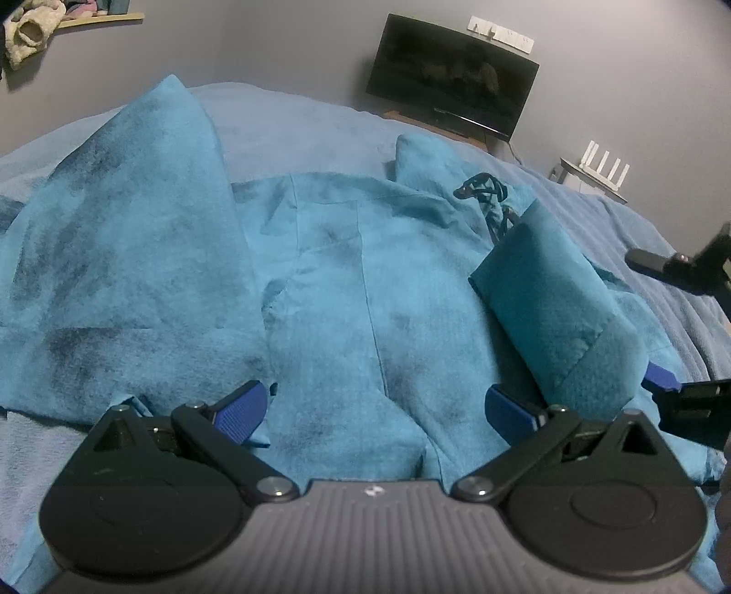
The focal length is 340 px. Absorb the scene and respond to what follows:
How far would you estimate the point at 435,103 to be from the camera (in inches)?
61.61

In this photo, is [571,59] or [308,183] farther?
[571,59]

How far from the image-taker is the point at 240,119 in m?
0.58

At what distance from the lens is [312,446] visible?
18.0 centimetres

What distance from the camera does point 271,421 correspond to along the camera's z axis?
0.19 meters

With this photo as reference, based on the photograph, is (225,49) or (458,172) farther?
(225,49)

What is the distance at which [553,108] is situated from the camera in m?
1.49

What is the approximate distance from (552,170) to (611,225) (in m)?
1.16

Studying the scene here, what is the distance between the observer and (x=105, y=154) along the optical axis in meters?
0.17

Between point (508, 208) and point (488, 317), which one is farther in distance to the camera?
point (508, 208)

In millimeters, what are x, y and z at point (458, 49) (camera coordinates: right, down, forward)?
(427, -1291, 1346)

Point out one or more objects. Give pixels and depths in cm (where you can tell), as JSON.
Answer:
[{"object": "blue bed", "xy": [292, 114], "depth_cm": 69.1}, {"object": "sleeve", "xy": [553, 301]}, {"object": "dark TV", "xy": [452, 77], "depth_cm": 145.0}, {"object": "teal garment", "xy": [365, 283], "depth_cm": 29.1}, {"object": "black drawstring", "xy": [484, 189], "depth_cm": 48.0}]

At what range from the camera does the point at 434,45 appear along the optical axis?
4.498ft

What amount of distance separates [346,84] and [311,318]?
2.06m

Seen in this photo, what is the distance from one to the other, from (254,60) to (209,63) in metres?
0.35

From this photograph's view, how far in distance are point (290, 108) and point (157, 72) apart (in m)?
1.59

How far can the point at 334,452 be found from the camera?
7.06 inches

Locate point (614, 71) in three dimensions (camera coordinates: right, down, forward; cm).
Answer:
(136.4, -131.9, 122.5)
